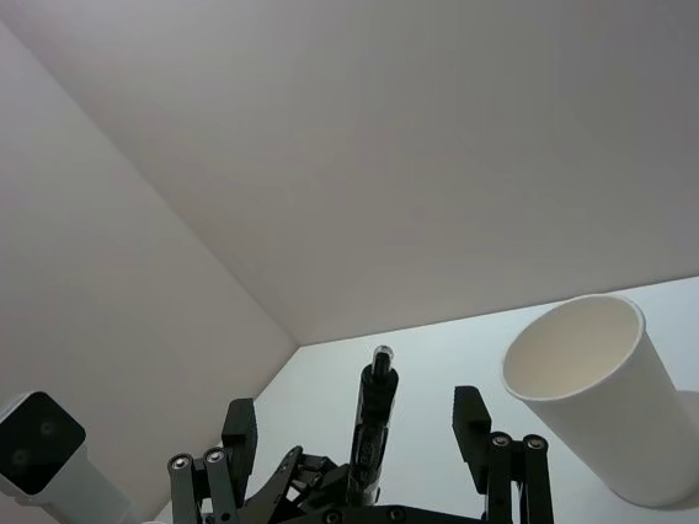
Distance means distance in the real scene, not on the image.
Euclidean distance point <134, 272> to point <681, 317> - 751mm.
point <681, 317> camera distance - 403mm.
which nearer point <336, 268> or point <427, 271> - Point <427, 271>.
depth to point <458, 155> - 479mm.
camera range to point <561, 269> - 504mm.
which nearer point <134, 272> or point <375, 470> - Point <375, 470>.
real distance point <561, 269> to point <427, 271> - 168mm.
point <375, 470> to point <458, 155> dist - 368mm.
